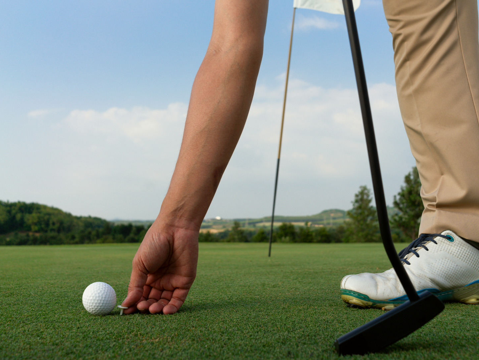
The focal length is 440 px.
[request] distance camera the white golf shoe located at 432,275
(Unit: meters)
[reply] 0.689 m or so.
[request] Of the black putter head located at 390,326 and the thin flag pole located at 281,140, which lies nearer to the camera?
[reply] Looks like the black putter head.
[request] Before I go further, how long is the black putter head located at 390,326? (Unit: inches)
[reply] My estimate is 4.4 in.
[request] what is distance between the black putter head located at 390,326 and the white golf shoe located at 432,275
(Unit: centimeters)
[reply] I'd say 30.6 cm.
